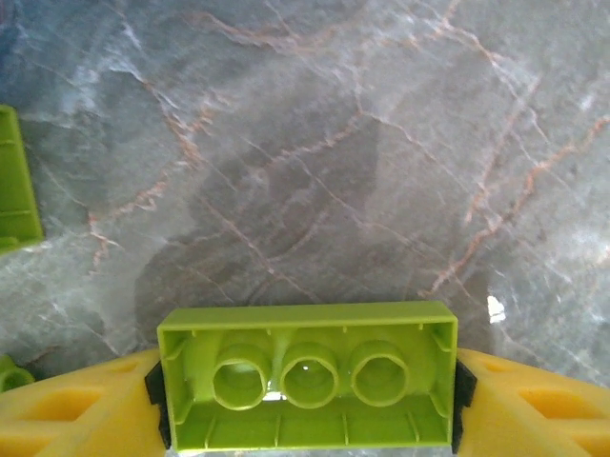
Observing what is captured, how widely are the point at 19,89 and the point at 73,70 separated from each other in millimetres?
13

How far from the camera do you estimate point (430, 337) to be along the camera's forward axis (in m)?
0.084

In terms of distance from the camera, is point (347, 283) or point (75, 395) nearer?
point (75, 395)

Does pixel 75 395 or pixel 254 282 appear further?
pixel 254 282

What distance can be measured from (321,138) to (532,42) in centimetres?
5.0

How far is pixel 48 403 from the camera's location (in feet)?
0.223

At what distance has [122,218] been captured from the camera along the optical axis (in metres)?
0.089

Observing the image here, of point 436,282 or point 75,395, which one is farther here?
point 436,282

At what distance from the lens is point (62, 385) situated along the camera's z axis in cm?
7.0

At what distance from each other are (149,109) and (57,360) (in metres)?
0.070

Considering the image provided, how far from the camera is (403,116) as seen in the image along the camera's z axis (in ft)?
0.273

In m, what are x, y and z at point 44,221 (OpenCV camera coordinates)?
(-0.064, -0.001, 0.089)

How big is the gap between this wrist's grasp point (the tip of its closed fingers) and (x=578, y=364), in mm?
69

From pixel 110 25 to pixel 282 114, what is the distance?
4.2 cm

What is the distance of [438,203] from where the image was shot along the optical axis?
87 millimetres

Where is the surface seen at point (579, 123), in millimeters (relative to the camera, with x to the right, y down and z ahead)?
(61, -23, 83)

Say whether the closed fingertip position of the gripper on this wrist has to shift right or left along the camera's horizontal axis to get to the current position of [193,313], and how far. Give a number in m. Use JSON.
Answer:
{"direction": "left", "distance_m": 0.027}

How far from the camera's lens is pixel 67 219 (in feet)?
0.291

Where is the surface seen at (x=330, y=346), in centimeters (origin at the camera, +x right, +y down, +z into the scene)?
(0.5, 2.7, 8.4)

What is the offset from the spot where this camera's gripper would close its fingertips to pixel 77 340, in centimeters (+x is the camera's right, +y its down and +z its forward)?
(-6.0, -0.6, 0.2)

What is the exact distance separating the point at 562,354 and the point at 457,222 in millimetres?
46

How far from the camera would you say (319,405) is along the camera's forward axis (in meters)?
0.079

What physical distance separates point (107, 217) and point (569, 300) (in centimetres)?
11.5

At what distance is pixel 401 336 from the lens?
8.4cm
